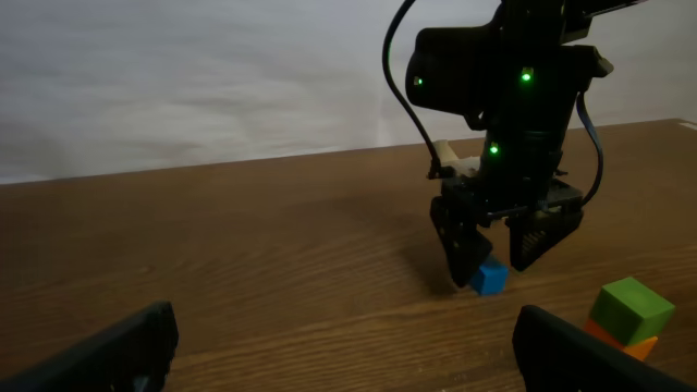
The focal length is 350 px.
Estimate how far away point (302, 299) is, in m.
0.34
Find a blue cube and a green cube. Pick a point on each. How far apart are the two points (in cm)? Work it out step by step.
Blue cube: pixel (490, 277), depth: about 34.2 cm
Green cube: pixel (632, 308), depth: about 21.8 cm
Difference across the image: about 3.7 cm
Depth difference = 34.2 - 21.8 = 12.4 cm
Straight-line distance = sqrt(difference across the image^2 + depth difference^2) = sqrt(3.7^2 + 12.4^2) = 12.9 cm
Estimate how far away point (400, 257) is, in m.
0.40
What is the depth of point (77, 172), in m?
0.57
